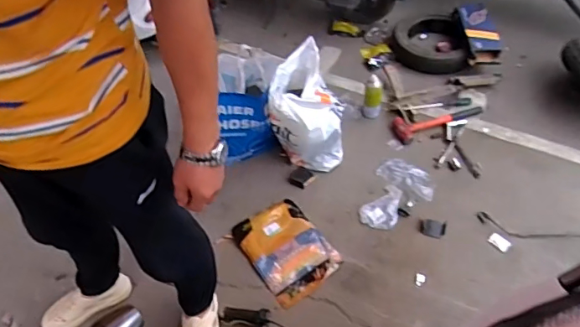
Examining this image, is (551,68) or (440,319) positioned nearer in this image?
(440,319)

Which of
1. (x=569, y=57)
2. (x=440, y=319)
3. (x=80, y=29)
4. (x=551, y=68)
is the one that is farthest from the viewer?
(x=551, y=68)

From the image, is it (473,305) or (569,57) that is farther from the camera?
(569,57)

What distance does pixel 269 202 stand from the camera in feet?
5.151

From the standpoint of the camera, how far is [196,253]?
110.1 centimetres

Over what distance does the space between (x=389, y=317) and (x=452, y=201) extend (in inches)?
15.85

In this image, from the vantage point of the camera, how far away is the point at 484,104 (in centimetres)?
162.5

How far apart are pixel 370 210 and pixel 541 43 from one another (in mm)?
857

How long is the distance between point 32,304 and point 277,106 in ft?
2.960

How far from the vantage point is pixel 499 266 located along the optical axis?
1346 millimetres

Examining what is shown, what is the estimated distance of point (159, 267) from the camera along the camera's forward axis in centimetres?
97.8

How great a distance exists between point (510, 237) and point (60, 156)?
47.29 inches

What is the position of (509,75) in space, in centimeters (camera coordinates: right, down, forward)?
(74.0, -29.6, 165.9)

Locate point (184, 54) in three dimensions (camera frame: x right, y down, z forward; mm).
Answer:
(-133, -139, 624)

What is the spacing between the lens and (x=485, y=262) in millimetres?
1362

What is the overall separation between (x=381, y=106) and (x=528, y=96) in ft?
1.575

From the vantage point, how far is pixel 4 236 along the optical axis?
1.417 meters

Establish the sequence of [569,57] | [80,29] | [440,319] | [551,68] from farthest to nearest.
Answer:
[551,68] → [569,57] → [440,319] → [80,29]

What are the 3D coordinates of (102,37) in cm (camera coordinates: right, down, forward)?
(-22.8, -15.4, 59.9)

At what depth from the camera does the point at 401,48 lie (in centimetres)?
174.1

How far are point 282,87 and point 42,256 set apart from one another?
33.82 inches

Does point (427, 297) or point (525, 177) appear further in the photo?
point (525, 177)

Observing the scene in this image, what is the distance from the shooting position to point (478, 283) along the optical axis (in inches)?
52.12
